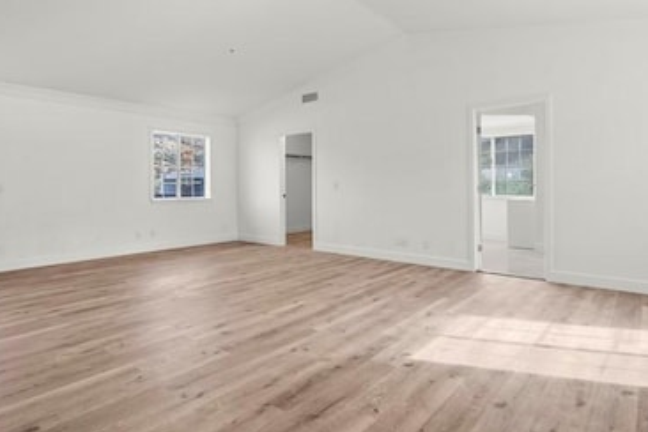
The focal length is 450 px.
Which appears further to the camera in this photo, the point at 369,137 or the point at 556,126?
the point at 369,137

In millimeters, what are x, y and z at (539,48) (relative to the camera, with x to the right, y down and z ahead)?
(2586, -2057, 5599)

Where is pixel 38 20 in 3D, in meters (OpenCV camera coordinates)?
(-3.09, -2.11, 4.48)

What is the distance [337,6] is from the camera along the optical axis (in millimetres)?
5334

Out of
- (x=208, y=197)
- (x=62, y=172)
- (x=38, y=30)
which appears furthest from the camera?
(x=208, y=197)

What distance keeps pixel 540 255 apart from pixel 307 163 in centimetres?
585

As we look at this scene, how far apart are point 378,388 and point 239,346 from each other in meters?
1.11

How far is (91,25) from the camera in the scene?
15.7 feet

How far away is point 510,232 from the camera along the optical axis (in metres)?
8.40

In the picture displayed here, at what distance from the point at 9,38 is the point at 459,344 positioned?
18.3 feet

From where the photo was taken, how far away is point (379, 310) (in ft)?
14.2

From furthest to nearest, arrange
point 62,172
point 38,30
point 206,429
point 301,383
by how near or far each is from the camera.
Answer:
point 62,172 → point 38,30 → point 301,383 → point 206,429

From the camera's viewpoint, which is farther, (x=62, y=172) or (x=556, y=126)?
(x=62, y=172)

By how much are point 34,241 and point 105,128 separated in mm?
2075

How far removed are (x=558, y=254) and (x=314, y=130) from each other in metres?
4.22

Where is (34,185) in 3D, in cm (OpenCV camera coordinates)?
(-425, -46, 621)

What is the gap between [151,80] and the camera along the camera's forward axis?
6.60 metres

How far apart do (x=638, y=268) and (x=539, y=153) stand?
1.63 metres

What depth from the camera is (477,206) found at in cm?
619

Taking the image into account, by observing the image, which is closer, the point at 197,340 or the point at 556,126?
the point at 197,340

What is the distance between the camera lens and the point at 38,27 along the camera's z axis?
4.62m

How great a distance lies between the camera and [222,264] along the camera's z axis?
259 inches

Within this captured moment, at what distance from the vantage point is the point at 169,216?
26.6ft
